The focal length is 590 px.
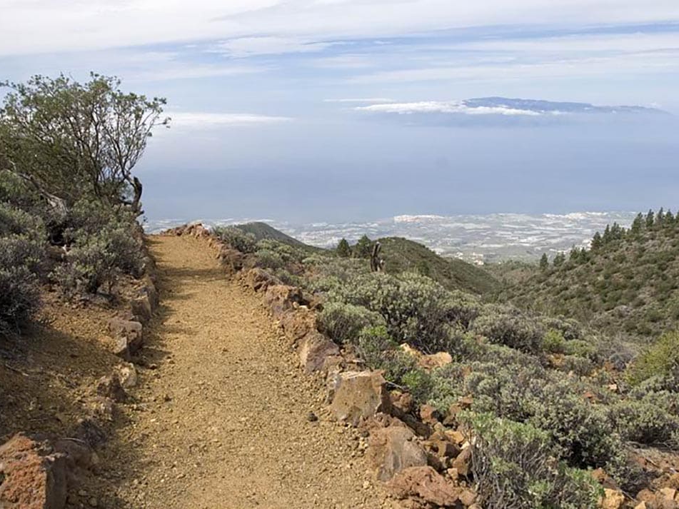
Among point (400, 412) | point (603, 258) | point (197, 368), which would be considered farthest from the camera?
point (603, 258)

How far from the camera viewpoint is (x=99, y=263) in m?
8.65

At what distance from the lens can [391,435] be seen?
4730 millimetres

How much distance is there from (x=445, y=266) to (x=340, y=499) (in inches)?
1877

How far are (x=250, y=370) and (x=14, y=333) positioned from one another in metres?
2.51

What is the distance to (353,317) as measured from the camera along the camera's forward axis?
7664 mm

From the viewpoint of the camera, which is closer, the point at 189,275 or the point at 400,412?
the point at 400,412

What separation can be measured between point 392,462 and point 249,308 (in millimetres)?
5266

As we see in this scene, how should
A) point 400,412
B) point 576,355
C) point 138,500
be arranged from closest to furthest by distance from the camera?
point 138,500 < point 400,412 < point 576,355

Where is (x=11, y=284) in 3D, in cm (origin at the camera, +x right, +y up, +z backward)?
(-350, -32, -619)

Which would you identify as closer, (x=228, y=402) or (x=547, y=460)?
(x=547, y=460)

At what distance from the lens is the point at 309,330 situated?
754 centimetres

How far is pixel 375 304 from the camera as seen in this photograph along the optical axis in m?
9.59

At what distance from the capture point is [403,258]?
44900mm

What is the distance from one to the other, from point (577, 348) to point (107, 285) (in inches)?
356

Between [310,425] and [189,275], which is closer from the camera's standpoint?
[310,425]

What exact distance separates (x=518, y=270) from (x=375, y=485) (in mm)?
63561

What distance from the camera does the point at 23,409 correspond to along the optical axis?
4.71 meters

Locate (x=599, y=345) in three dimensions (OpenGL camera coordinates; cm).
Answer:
(579, -204, -1314)

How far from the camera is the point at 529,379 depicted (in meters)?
7.11

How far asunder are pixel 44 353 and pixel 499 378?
506cm

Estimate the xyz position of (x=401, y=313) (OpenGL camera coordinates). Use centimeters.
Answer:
(103, -97, -970)

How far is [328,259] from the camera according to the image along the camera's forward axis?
19.4m
